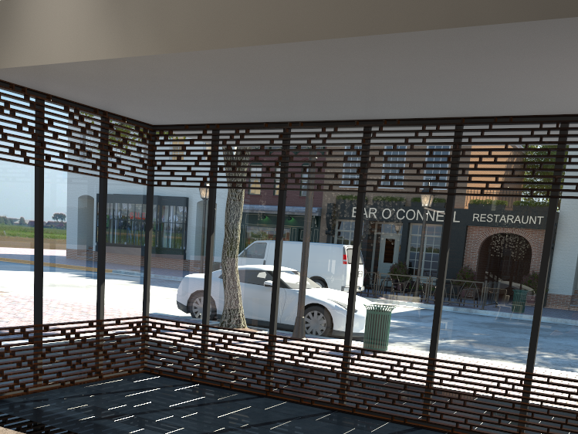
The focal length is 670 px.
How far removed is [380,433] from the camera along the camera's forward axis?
5722 mm

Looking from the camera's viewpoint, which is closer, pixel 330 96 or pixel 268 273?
pixel 330 96

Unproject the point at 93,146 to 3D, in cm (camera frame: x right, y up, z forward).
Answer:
(-195, 68, 697)

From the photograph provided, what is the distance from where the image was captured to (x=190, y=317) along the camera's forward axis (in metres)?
7.46

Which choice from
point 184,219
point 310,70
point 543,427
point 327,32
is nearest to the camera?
point 327,32

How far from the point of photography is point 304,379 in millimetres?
6715

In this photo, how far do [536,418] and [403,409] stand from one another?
123 centimetres

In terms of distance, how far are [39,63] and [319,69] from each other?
2162mm

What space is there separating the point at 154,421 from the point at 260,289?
1.97m

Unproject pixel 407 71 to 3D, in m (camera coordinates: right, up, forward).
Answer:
(0.79, 0.94, 4.81)

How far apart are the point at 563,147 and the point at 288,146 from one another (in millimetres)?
2595

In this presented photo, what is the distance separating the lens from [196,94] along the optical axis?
6038mm

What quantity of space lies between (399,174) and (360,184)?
41 centimetres

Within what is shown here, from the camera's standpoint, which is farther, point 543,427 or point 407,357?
point 407,357

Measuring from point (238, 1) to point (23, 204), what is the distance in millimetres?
3015

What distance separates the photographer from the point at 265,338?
6.97 metres

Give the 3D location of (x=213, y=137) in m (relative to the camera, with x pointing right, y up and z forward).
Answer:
(-0.80, 0.82, 7.43)

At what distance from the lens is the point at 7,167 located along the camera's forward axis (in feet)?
20.3

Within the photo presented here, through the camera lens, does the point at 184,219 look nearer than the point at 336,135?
No

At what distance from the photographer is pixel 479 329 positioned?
592 cm

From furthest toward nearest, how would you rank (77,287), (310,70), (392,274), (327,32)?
(77,287), (392,274), (310,70), (327,32)

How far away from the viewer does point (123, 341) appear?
738 cm

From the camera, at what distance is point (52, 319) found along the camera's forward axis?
21.6ft
